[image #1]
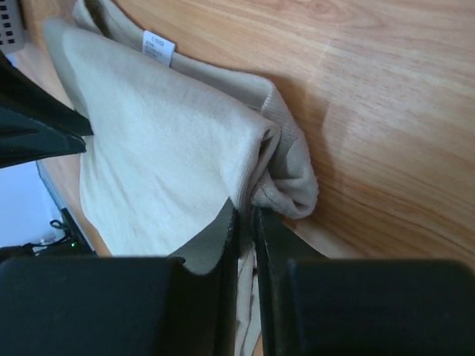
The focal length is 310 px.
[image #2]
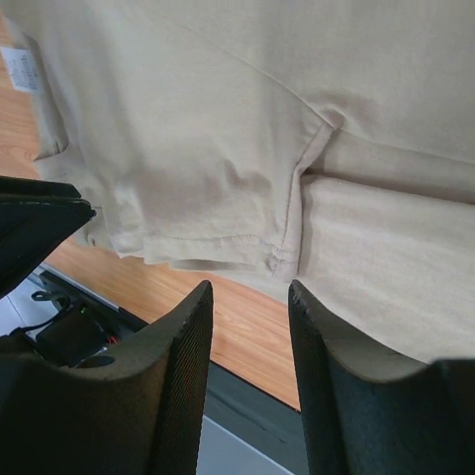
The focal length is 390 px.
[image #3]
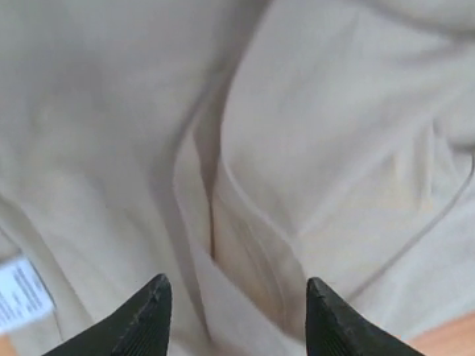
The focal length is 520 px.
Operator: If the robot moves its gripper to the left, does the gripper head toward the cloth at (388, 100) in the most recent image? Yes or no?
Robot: no
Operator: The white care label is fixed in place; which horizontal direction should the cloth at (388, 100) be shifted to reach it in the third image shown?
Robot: left
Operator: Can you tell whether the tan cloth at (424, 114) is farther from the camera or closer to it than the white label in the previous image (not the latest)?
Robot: closer
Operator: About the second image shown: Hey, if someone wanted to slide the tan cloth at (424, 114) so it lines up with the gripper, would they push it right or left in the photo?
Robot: left
